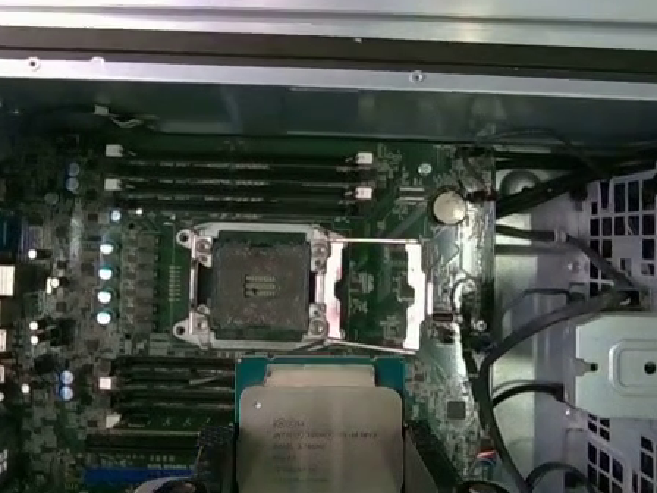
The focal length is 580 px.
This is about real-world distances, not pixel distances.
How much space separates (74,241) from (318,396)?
246 mm

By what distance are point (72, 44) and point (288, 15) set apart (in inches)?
8.18

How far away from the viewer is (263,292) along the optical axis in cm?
35.4

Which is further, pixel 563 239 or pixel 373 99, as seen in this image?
pixel 563 239

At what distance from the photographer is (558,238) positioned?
1.260ft

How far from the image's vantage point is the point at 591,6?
0.400 metres

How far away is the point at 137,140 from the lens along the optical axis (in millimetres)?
337

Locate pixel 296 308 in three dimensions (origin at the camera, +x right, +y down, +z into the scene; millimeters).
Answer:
(-19, 37, 355)

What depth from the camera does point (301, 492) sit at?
6.07 inches

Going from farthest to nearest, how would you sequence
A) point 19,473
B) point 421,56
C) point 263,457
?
point 19,473, point 421,56, point 263,457

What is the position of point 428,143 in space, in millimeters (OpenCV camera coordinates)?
(62, -64, 365)

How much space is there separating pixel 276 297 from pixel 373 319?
6.1 centimetres

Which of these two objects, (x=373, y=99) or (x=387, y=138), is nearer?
(x=373, y=99)

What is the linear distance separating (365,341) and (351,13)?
214 mm

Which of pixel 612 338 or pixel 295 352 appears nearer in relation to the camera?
pixel 612 338

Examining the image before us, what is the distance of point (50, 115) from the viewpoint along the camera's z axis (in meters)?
0.303

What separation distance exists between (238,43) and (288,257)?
0.171 m

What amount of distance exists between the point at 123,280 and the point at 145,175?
0.065 metres

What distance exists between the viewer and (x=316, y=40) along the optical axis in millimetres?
206

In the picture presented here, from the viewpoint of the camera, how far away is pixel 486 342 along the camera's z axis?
0.367 meters

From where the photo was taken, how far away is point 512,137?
0.344 meters

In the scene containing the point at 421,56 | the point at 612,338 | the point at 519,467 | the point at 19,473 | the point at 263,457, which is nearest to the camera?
the point at 263,457

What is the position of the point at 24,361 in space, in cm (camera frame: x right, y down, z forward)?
(-18.1, 6.9, 33.6)
